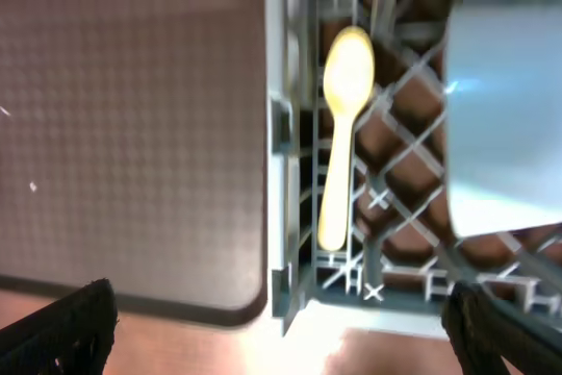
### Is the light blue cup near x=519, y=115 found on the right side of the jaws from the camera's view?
yes

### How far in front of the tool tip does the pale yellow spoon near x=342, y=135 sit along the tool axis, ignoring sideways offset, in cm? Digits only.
15.9

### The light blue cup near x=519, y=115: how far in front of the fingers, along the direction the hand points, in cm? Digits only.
5.7

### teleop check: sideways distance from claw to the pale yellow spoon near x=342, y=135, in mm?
right by 45

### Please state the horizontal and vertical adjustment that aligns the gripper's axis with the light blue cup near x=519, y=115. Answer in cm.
right by 9.3 and up by 4.3

